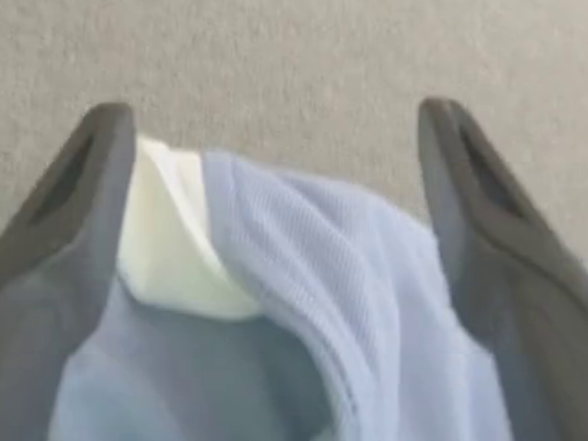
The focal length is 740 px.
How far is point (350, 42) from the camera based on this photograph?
29.4 cm

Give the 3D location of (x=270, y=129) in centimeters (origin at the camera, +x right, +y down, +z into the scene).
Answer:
(-0.8, -3.2, 25.3)

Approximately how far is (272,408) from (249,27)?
136 mm

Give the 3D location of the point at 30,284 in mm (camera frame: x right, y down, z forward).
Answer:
(-28, 7, 80)

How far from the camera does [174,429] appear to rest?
0.627 ft

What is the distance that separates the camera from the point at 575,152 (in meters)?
0.352

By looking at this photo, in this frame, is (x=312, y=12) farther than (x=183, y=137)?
Yes

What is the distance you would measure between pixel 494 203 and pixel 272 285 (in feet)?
0.308

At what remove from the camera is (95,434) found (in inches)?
7.13

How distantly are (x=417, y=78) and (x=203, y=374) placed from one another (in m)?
0.166

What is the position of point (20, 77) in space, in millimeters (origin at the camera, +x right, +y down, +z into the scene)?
(-81, -42, 209)

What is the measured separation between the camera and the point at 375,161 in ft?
0.899

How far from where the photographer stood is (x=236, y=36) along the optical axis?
10.28 inches

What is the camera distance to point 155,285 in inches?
7.60

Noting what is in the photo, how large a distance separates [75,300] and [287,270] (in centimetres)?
10.1

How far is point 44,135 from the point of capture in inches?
8.15

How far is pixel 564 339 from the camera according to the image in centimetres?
7.6

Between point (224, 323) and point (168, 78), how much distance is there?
84 mm

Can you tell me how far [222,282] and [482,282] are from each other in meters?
0.109
